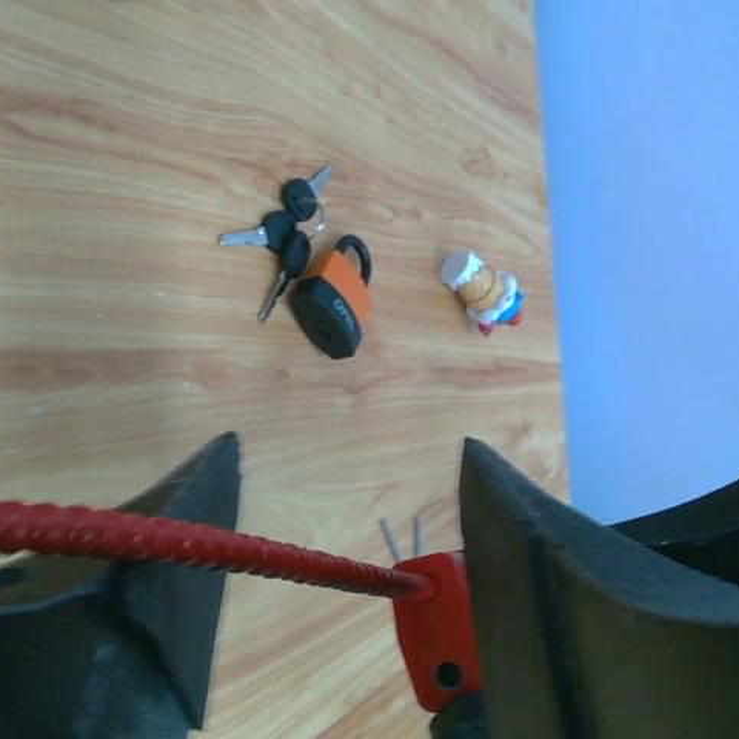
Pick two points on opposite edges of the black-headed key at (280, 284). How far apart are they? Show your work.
Real span ≈ 5.2 cm
Opposite edges: (262, 321), (305, 235)
Apparent span = sqrt((305 - 262)^2 + (321 - 235)^2) = 96 px
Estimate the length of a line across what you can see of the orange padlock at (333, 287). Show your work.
Real span ≈ 4.1 cm
Opposite edges: (312, 266), (365, 319)
Apparent span = sqrt((365 - 312)^2 + (319 - 266)^2) = 75 px
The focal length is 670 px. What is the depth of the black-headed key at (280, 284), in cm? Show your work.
Depth = focal length * real span / apparent span = 670 * 5.2 / 96 = 36.3 cm
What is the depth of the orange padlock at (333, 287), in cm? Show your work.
Depth = focal length * real span / apparent span = 670 * 4.1 / 75 = 36.6 cm
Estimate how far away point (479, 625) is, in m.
0.12
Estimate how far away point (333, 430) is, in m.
0.37
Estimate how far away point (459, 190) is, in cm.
52.0
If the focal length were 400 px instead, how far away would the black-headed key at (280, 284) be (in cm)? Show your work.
Depth = focal length * real span / apparent span = 400 * 5.2 / 96 = 21.7 cm
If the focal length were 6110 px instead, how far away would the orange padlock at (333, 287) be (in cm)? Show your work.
Depth = focal length * real span / apparent span = 6110 * 4.1 / 75 = 334.0 cm
